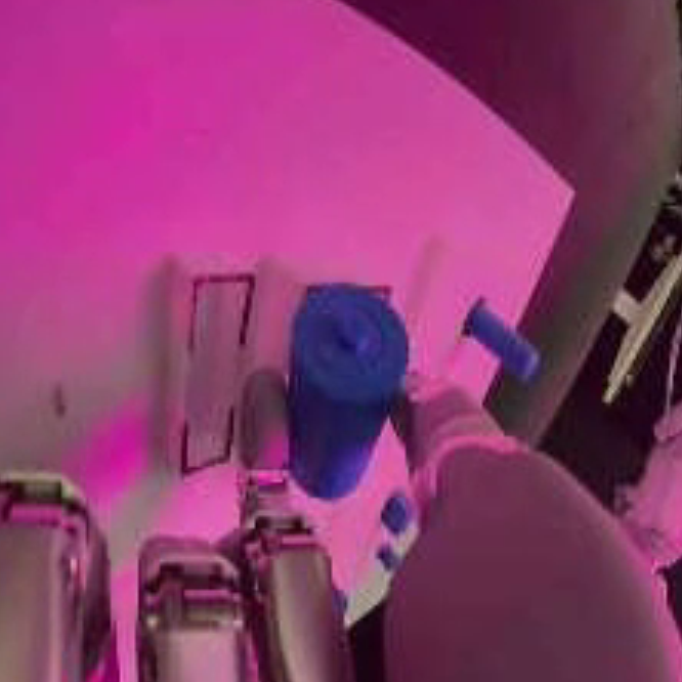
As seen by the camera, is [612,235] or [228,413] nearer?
[228,413]

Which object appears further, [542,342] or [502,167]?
[542,342]

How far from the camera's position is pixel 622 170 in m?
0.356

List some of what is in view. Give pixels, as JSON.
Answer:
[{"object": "blue cylinder", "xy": [345, 388]}]

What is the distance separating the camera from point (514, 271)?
27.2 cm

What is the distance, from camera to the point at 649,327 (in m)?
1.323

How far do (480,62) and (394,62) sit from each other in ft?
0.175

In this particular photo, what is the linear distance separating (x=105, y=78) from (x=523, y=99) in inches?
7.56

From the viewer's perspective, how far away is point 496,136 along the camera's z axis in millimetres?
196

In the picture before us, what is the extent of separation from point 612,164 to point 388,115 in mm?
300

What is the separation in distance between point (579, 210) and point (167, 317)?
32.7 cm

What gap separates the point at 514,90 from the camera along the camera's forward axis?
190 mm

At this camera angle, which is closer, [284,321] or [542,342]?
[284,321]

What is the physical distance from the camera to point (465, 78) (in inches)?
6.50

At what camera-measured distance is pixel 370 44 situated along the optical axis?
0.425 feet

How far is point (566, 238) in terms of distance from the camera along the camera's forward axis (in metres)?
0.321

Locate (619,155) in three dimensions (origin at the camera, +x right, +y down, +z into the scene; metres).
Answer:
(0.247, -0.153, 0.331)

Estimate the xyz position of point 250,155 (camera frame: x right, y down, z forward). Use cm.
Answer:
(-2.5, -4.4, 11.8)
